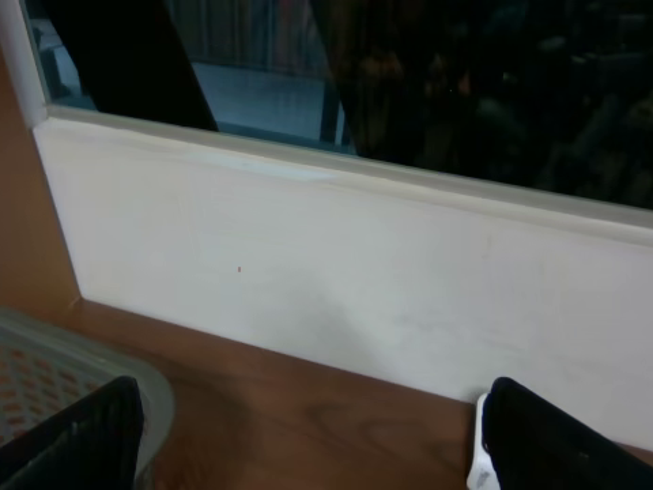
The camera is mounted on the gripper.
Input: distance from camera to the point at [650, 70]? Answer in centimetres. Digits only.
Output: 51.1
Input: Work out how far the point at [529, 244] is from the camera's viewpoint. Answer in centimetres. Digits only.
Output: 58.3
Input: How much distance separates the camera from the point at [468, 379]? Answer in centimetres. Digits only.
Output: 73.7
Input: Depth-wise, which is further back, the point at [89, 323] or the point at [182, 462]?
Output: point at [89, 323]
